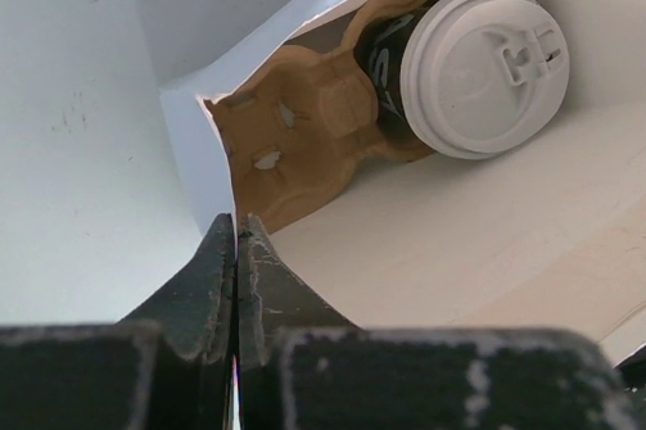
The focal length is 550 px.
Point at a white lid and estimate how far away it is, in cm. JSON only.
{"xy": [484, 68], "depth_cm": 28.2}
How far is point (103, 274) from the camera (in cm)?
38.2
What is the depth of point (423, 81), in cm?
27.9
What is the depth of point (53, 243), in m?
0.383
